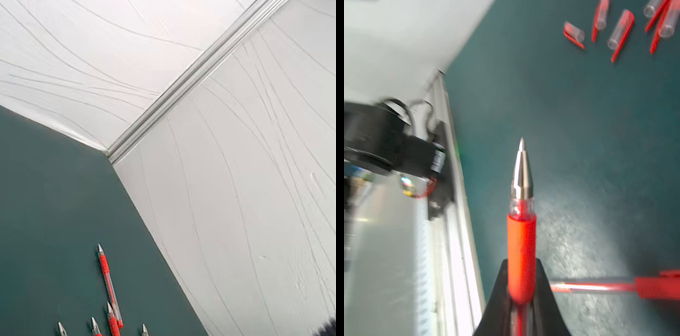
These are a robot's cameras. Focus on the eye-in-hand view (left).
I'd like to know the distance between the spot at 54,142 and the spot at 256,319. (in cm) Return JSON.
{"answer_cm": 49.7}
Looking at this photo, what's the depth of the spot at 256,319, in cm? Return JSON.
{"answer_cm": 72.5}
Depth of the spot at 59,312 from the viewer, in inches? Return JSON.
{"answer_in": 15.6}
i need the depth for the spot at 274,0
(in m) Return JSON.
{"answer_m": 0.857}
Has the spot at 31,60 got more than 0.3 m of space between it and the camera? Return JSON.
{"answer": true}
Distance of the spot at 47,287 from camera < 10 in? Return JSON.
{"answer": false}
